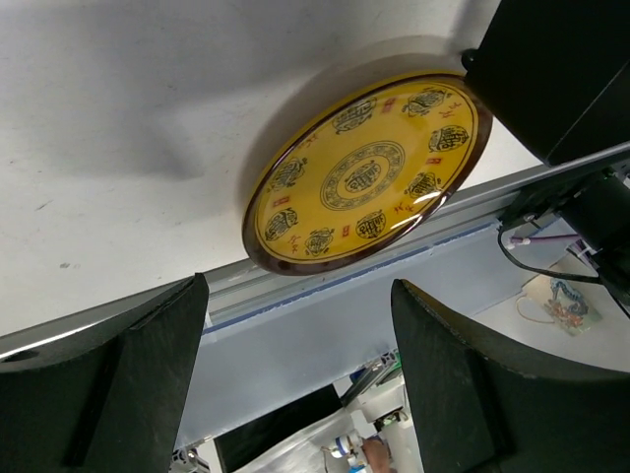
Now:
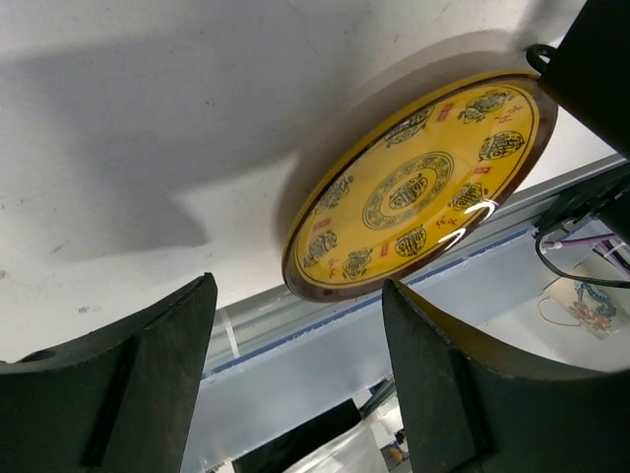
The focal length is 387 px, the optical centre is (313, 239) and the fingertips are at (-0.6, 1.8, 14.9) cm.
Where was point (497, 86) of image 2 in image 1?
[432, 83]
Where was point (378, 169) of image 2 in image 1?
[331, 154]
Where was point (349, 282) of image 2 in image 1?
[312, 258]
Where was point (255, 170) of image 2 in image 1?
[217, 147]
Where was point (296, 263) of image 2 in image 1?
[257, 236]
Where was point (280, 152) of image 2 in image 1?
[238, 131]
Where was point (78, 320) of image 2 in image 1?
[59, 276]
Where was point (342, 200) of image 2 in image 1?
[298, 180]
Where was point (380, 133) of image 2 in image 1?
[324, 119]
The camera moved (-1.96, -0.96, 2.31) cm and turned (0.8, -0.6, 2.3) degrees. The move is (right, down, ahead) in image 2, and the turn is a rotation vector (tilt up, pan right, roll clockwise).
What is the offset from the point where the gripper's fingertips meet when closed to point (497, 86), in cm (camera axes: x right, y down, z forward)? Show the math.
Same point in image 1: (432, 83)
Lens distortion: small
With the camera's turn undone = (432, 83) rotated by (-0.8, 0.6, -2.3) degrees = (430, 84)
Parallax in x = 430 - 497 = -67 px
Pixels from centre = 430 - 313 = 117 px
Depth = (focal length * move right - pixels from centre * move ahead) / parallax = (387 * (-1.96) - 117 * 2.31) / (-67) = (-758.52 - 270.27) / (-67) = -1028.79 / (-67) = 15.4 cm
Right of the camera = (x - centre x) * depth / focal length = (497 - 313) * 15.4 / 387 = 7.3 cm
Down from the camera = (y - centre y) * depth / focal length = (86 - 239) * 15.4 / 387 = -6.1 cm
Offset = (right, down, depth) - fingertips = (7.3, -6.1, 15.4) - (-0.6, 1.8, 14.9) = (7.9, -7.9, 0.5) cm
Is that point where the fingertips would close? no
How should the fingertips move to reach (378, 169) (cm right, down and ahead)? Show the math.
Same point in image 1: (331, 154)
Lens distortion: small
With the camera's turn undone = (331, 154) rotated by (-0.8, 0.6, -2.3) degrees = (332, 159)
Parallax in x = 332 - 378 = -46 px
Pixels from centre = 332 - 313 = 19 px
Depth = (focal length * move right - pixels from centre * move ahead) / parallax = (387 * (-1.96) - 19 * 2.31) / (-46) = (-758.52 - 43.89) / (-46) = -802.41 / (-46) = 17.4 cm
Right of the camera = (x - centre x) * depth / focal length = (378 - 313) * 17.4 / 387 = 2.9 cm
Down from the camera = (y - centre y) * depth / focal length = (169 - 239) * 17.4 / 387 = -3.1 cm
Offset = (right, down, depth) - fingertips = (2.9, -3.1, 17.4) - (-0.6, 1.8, 14.9) = (3.5, -4.9, 2.5) cm
Is that point where the fingertips would close? no
